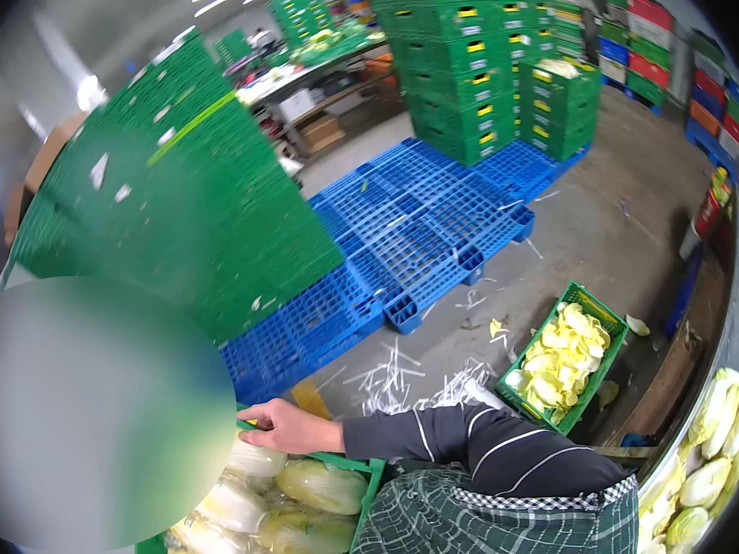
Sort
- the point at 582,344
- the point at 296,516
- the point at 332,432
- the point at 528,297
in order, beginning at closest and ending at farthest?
the point at 332,432
the point at 296,516
the point at 582,344
the point at 528,297

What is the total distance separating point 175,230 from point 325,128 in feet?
5.952

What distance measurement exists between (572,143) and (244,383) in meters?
2.522

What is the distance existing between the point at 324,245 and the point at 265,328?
0.554 meters

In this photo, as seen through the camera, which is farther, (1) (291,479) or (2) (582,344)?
(2) (582,344)

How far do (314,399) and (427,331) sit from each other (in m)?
0.656

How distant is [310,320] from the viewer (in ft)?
4.624

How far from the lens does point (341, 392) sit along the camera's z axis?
1.299 meters

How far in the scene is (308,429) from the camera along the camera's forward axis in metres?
0.289

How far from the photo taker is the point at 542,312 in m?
1.231

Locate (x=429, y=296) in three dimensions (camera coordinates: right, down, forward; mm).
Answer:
(279, 91, 1299)

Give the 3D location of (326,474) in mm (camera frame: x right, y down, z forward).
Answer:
(-65, 320, 375)

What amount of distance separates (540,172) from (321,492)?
1950mm

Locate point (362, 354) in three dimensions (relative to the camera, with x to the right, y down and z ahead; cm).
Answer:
(-3.3, 39.0, 138.8)

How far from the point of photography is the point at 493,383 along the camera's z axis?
1162 mm

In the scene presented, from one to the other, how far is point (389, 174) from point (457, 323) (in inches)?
40.86

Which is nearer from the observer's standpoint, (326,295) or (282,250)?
(282,250)

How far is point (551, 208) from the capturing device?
54.39 inches

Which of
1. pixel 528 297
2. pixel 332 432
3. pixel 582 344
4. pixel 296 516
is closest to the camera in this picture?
pixel 332 432

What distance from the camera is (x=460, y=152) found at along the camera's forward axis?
4.998ft

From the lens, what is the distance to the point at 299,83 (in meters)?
1.915

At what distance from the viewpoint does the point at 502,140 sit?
1574mm

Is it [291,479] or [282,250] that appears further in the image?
[282,250]
